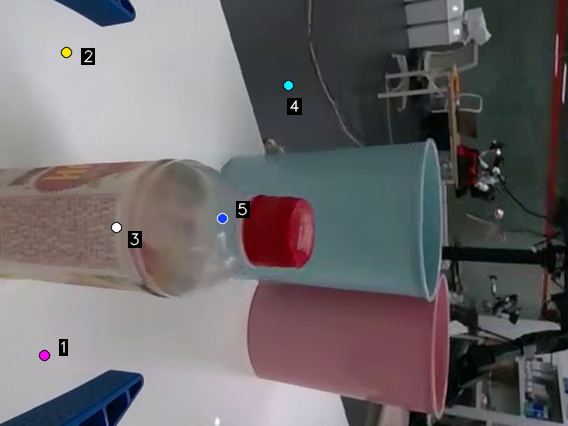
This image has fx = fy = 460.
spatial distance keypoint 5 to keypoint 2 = 21.9 cm
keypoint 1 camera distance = 30.8 cm
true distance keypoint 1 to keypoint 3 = 16.7 cm
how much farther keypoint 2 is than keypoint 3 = 12.4 cm
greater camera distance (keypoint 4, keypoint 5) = keypoint 4
